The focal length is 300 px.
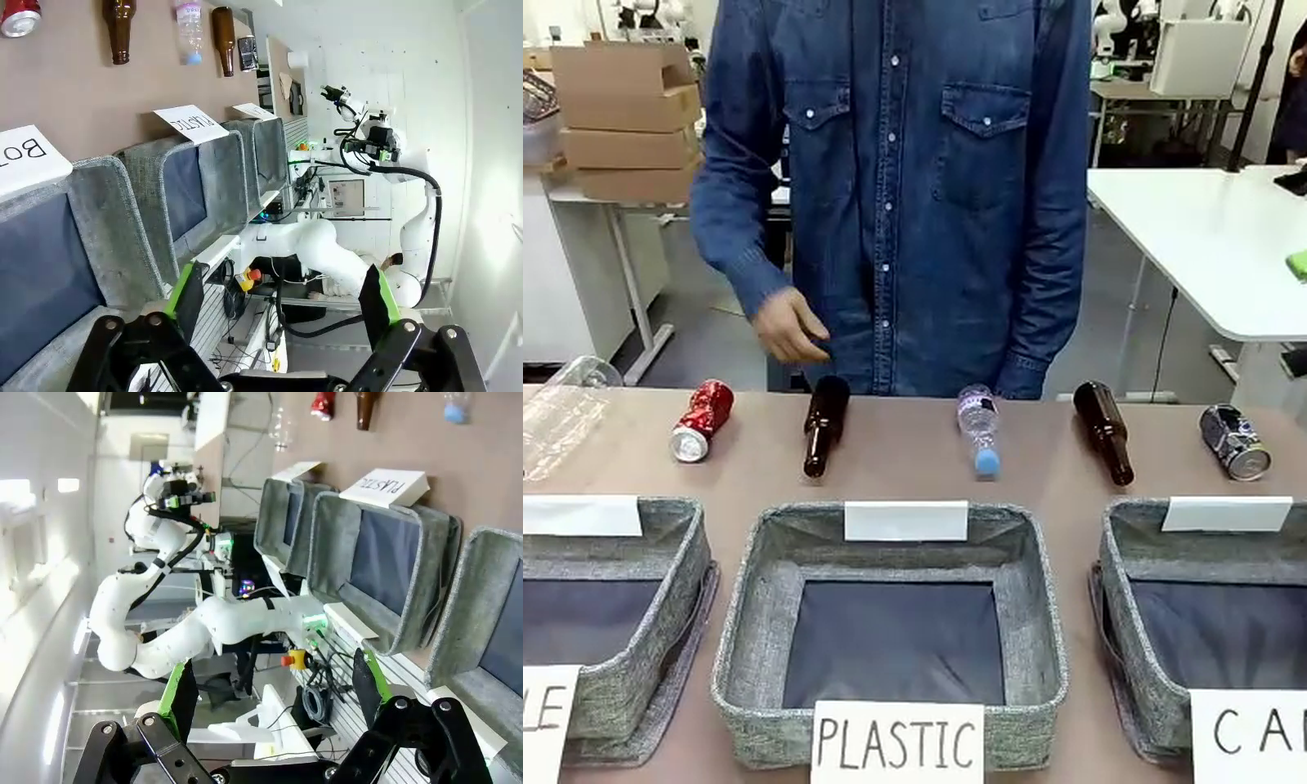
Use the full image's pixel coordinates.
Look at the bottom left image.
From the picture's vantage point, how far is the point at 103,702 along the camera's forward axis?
2.73 meters

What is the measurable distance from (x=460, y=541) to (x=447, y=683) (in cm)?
21.0

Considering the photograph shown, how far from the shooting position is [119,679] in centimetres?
308.4

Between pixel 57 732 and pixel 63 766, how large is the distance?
1.370 ft

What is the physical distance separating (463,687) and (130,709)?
3.06 meters

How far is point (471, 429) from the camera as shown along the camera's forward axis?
308mm

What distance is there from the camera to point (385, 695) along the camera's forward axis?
0.10 meters

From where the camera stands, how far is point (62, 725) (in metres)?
2.31

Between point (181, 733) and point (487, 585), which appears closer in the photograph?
point (181, 733)

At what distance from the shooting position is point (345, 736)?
27.50 inches

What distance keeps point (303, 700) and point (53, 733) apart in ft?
8.70

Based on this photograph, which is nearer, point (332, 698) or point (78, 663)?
point (332, 698)

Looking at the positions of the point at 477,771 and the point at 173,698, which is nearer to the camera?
the point at 477,771

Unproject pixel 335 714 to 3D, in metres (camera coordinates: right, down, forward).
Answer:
(0.213, 0.320, 0.748)

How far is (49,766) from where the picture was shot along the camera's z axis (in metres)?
1.83

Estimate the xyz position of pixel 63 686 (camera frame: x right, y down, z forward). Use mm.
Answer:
(-2136, 991, 2717)

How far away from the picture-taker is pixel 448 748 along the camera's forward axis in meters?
0.07
